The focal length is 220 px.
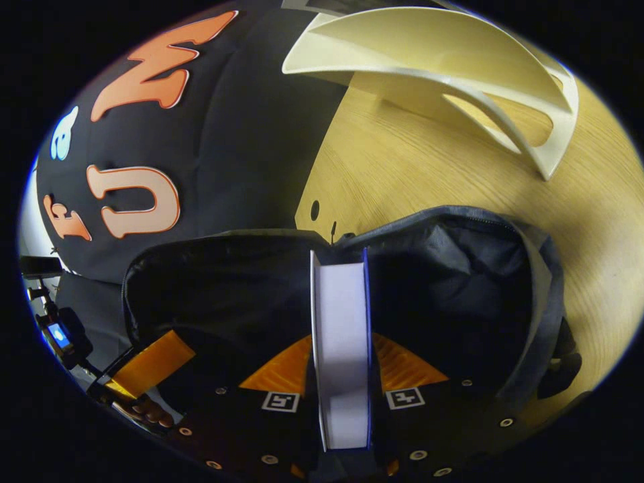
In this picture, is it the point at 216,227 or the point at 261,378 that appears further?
the point at 216,227

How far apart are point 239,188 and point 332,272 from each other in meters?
0.530

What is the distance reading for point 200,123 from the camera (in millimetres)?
352

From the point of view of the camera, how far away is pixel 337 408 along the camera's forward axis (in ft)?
0.286

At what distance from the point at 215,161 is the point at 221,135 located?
0.254ft

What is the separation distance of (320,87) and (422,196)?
408 mm

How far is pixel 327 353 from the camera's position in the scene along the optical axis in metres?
0.102

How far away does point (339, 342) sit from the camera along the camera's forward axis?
103mm

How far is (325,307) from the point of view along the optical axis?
4.37 inches

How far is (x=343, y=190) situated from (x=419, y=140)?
0.672 ft

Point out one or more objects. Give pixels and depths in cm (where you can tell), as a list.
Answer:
- white-edged book (339, 295): 11.2 cm
- pale wooden table (440, 174): 19.9 cm
- bookshelf (440, 54)

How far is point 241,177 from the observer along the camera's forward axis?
1.725ft

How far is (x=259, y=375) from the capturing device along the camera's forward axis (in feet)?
0.272

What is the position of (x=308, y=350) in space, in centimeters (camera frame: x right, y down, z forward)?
(-0.9, 7.4, 11.4)

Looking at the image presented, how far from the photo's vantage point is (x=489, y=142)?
13.5cm

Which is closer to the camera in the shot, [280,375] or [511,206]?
[280,375]

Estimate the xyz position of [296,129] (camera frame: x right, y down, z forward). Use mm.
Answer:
(-67, -319, 469)
